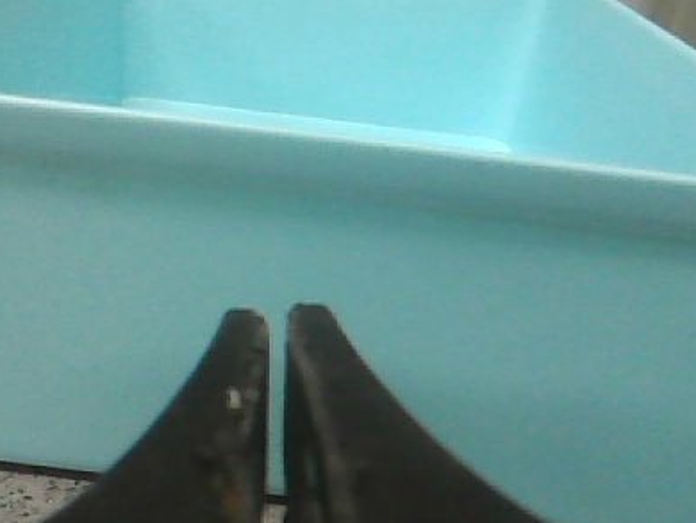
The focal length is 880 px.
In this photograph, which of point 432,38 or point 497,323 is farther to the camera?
point 432,38

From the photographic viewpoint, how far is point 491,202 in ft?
0.61

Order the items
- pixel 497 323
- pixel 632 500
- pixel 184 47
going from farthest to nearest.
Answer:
pixel 184 47, pixel 632 500, pixel 497 323

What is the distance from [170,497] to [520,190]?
0.13m

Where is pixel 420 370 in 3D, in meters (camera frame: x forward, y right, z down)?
(0.210, 0.016, 0.025)

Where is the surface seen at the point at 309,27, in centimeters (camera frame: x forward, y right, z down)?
(47.1, -2.1, -12.8)

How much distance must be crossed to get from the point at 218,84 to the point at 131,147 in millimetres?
315

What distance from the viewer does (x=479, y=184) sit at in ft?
0.60

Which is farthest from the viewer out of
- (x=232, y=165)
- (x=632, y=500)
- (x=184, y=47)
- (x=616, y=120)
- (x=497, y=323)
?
(x=184, y=47)

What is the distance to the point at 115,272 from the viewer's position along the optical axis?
196mm

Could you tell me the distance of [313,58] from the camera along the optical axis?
1.569ft

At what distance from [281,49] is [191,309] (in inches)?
11.92

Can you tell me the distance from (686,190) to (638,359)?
0.140ft

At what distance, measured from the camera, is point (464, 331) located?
0.669 feet

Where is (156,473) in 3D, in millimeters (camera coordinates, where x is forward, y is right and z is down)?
(73, -16, 17)

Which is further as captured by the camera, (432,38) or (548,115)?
(432,38)

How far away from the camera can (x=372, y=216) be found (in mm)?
188

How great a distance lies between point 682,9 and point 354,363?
66.7cm

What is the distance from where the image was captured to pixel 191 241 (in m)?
0.19

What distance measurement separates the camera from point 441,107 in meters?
0.49

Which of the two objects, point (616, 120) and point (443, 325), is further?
point (616, 120)

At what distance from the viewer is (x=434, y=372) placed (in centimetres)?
21.0

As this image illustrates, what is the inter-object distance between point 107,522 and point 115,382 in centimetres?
15.3
